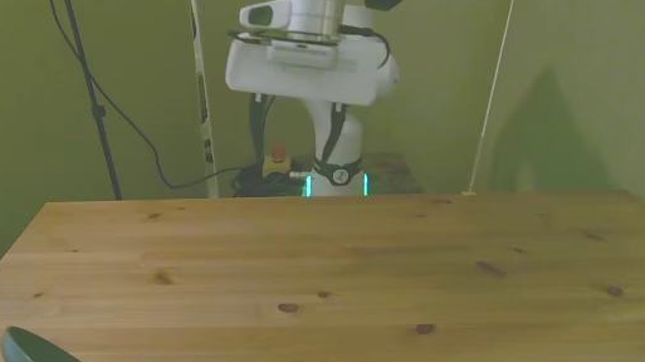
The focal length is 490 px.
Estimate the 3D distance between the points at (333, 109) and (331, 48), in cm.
7.5
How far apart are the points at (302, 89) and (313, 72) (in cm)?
2.5
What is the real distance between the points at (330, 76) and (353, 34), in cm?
5.8
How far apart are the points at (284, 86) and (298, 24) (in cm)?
7.7
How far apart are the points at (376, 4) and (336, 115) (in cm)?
16.8
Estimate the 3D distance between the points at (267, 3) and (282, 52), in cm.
6.0
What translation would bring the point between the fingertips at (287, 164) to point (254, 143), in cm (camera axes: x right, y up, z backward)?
-4.5, 2.5, 1.3
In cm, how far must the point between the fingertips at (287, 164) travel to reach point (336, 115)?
9.4
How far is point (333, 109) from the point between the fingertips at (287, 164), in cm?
9.6
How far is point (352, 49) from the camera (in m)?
0.60
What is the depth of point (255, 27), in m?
0.60
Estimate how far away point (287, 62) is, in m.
0.62
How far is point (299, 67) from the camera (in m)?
0.62
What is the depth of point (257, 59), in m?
0.62
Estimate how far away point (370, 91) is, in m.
0.61
